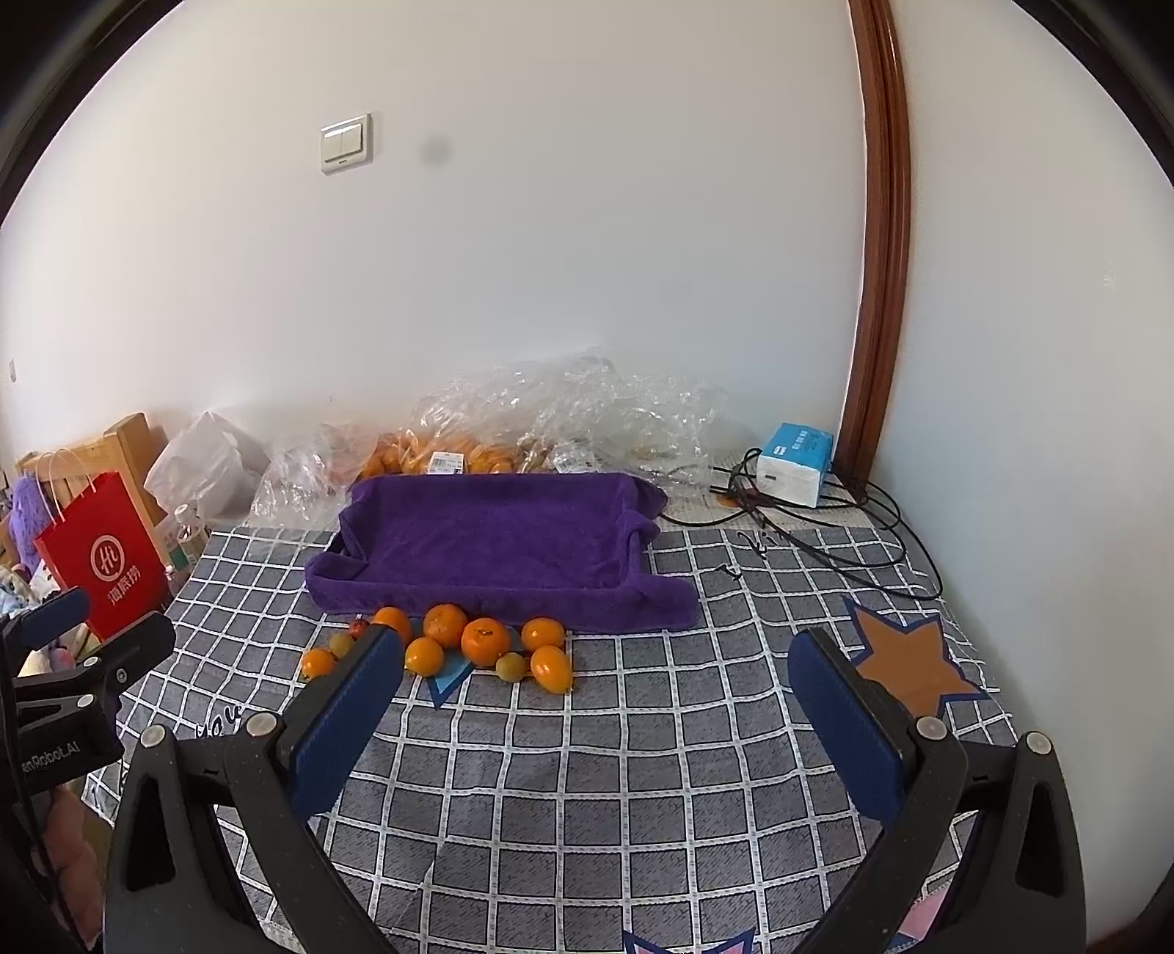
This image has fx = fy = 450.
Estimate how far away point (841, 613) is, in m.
0.39
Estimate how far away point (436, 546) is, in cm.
48.1
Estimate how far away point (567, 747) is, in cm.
29.0
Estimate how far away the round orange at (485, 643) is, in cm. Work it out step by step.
Real size ≈ 3.7 cm
Endpoints: (467, 625), (500, 657)
Size in the image = sqrt((500 - 467)^2 + (657 - 625)^2) = 46 px
Depth = focal length * real size / size in the image = 450 * 3.7 / 46 = 36.2 cm
